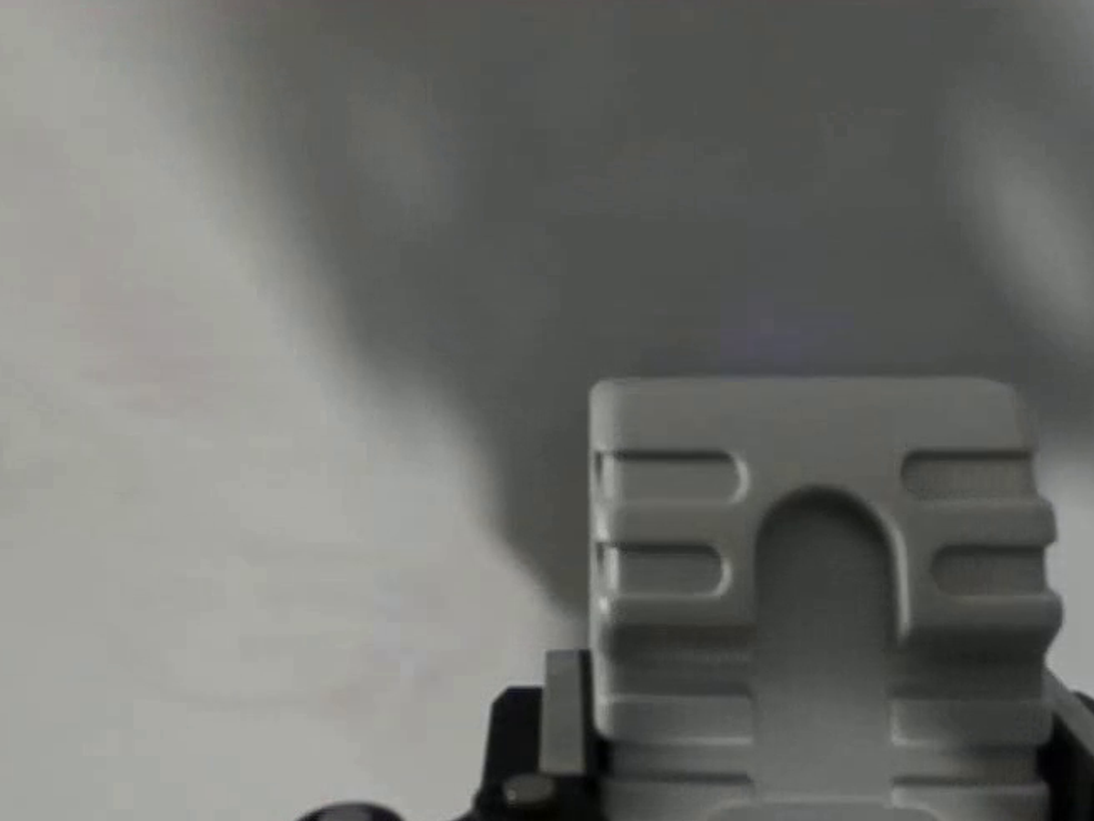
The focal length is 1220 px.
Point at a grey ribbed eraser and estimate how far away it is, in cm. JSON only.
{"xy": [828, 609], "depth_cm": 14.6}
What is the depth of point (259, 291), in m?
0.18
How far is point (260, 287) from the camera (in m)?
0.18
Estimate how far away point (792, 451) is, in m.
0.15
